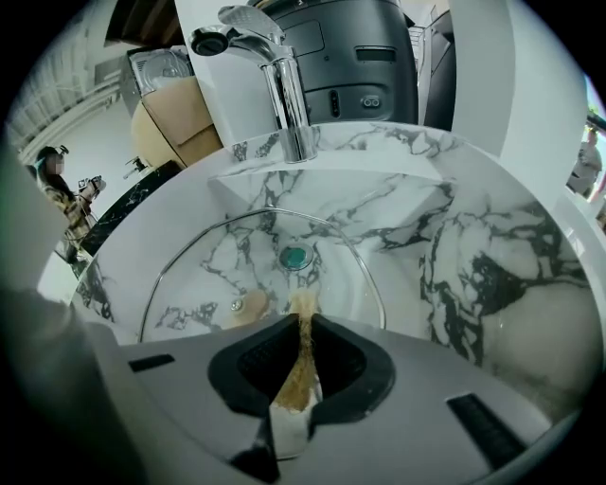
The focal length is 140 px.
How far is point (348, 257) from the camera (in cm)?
21.7
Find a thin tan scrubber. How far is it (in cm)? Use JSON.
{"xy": [304, 364], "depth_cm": 9.5}
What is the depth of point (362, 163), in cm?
14.5
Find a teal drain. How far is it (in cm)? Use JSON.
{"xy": [295, 257], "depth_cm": 23.8}
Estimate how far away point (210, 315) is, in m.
0.186
